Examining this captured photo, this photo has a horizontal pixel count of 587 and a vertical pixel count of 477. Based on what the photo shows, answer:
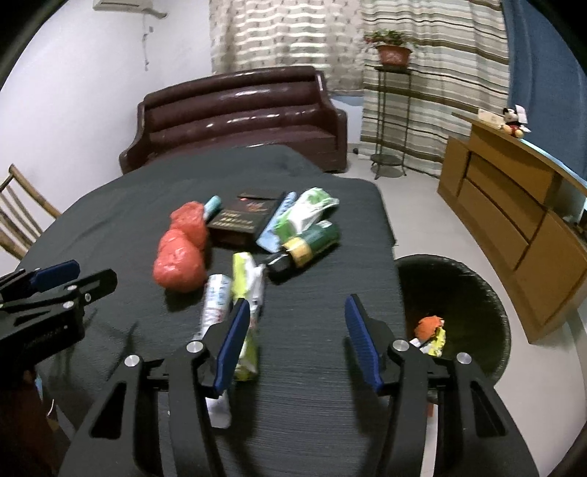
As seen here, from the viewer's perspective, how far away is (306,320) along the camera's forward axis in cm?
15.4

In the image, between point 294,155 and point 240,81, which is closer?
point 294,155

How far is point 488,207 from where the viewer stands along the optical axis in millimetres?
873

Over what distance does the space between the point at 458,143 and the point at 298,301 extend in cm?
151.9

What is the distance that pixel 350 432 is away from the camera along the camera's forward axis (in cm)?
9.3

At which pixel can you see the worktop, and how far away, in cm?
(323, 411), 10.5 cm

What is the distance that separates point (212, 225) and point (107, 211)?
0.31 metres

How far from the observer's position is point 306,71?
5.311 feet

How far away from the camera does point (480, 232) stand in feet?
3.17

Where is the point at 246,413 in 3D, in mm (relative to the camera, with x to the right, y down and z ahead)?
(-30, 98, 104)

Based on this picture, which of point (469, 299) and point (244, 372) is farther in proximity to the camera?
point (469, 299)

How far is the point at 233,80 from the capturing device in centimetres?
157.3

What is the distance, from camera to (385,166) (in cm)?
169.4

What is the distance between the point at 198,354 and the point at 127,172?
1894 mm

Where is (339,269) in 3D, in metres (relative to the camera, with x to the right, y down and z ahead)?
(0.036, 0.019, 0.189)

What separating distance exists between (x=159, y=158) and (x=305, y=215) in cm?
182.9

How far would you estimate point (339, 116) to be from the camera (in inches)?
57.16

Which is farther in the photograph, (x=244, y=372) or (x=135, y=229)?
(x=135, y=229)

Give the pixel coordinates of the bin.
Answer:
(488, 304)
